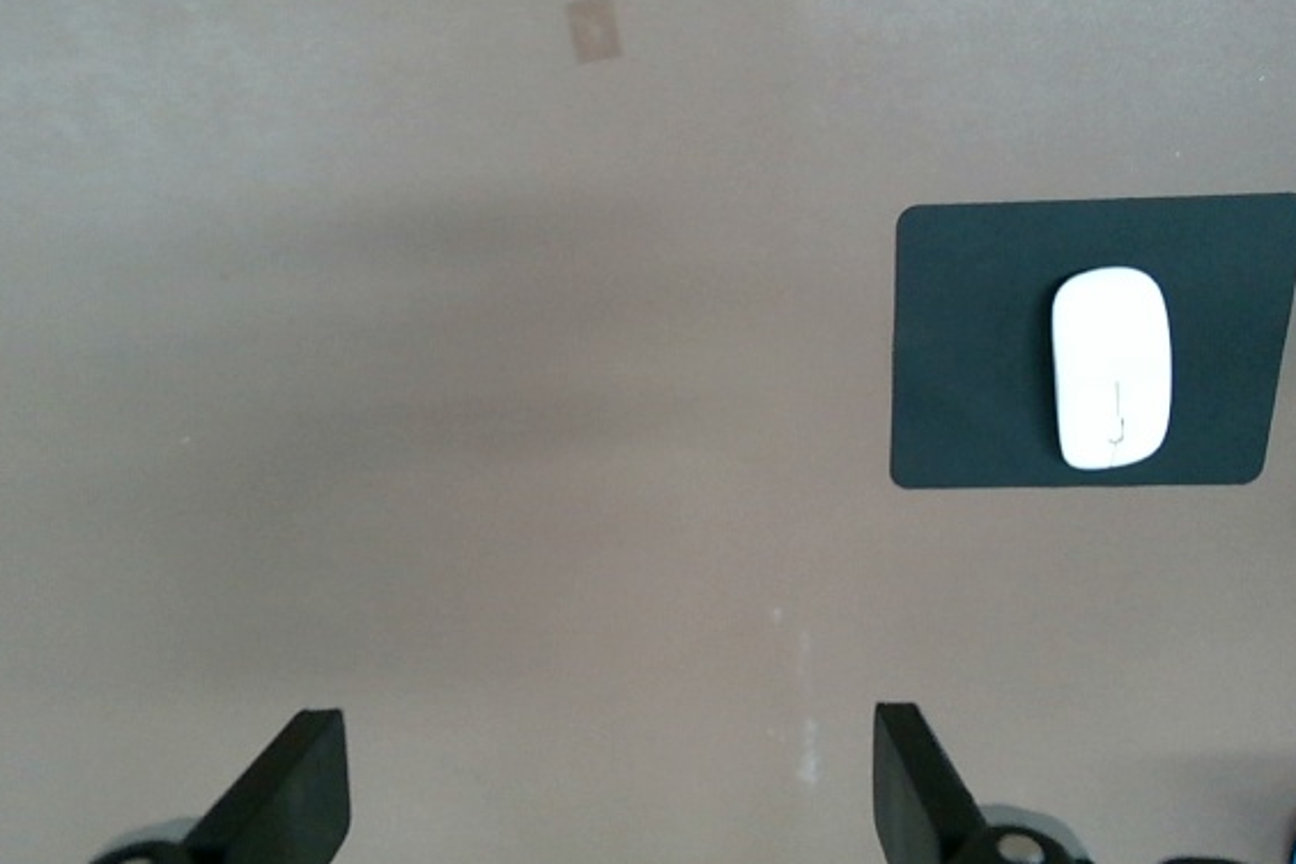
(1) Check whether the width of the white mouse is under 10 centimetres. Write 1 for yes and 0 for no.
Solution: 1
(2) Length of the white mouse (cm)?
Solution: 10.8 centimetres
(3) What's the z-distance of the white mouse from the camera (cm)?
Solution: 45.9 centimetres
